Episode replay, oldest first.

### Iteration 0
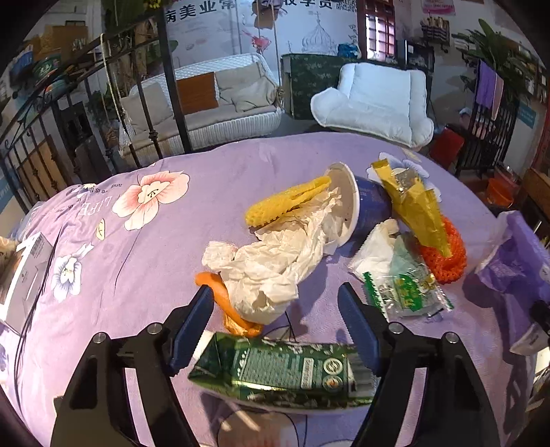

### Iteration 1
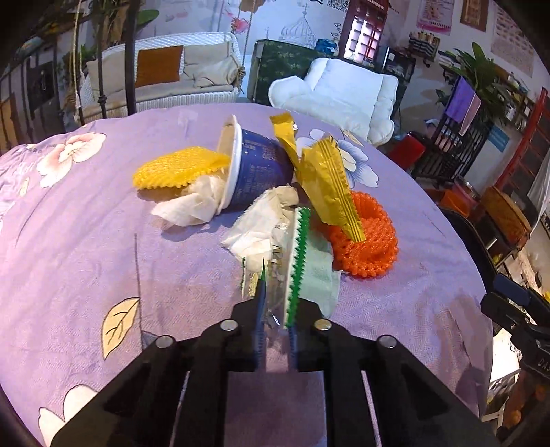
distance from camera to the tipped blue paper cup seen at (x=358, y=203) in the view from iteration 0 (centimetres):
17.9
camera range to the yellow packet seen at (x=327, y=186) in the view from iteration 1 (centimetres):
12.6
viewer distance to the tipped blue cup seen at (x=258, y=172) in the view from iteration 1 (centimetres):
16.7
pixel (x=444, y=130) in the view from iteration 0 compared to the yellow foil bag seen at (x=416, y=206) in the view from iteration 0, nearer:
yellow foil bag seen at (x=416, y=206) in the view from iteration 0
